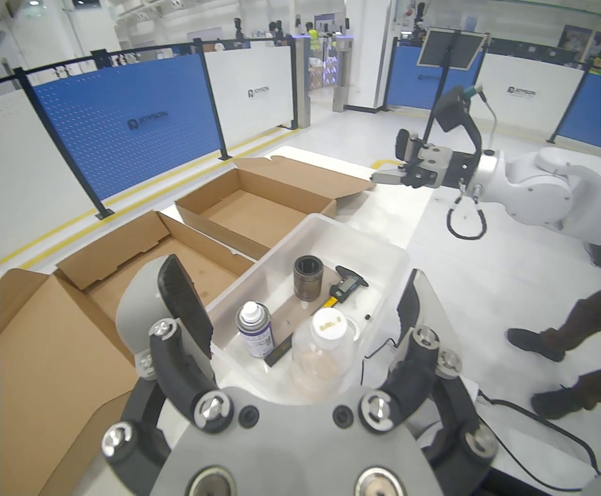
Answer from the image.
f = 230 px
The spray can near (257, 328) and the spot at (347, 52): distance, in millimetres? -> 5092 mm
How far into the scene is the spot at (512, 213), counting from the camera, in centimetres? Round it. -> 32 cm
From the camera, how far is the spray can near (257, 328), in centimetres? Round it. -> 27 cm
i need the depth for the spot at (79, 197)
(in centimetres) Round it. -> 181 cm
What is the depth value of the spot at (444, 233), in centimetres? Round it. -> 168 cm
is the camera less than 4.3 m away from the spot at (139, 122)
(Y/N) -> Y
